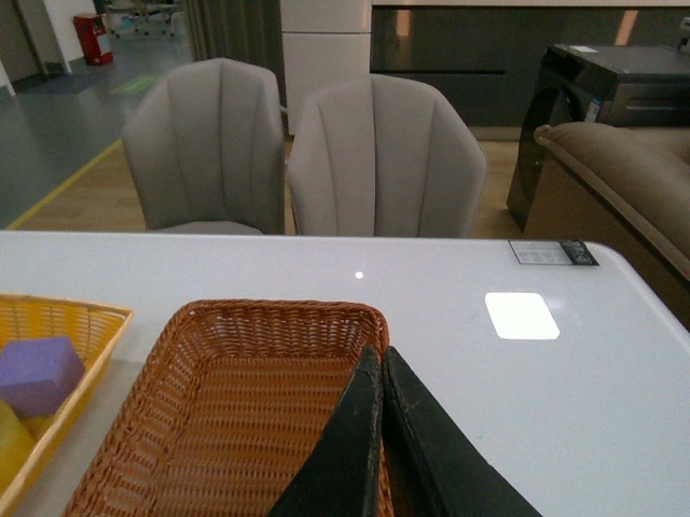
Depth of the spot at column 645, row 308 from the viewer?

The depth is 644 mm.

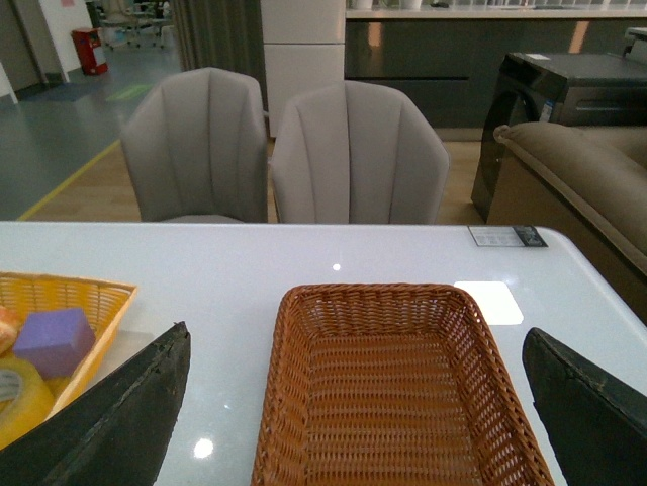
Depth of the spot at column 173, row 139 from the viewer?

The depth is 1322 mm.

